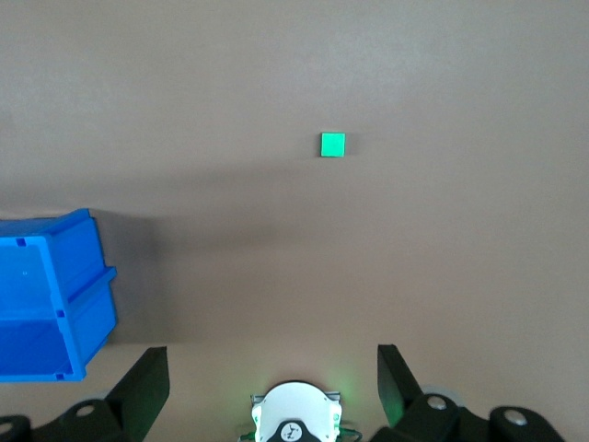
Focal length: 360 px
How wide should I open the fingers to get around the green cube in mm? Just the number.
36
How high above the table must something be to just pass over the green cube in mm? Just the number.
30
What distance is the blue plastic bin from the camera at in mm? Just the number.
530
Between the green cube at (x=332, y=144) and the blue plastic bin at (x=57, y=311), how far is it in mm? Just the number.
489
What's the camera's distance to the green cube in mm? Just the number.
555
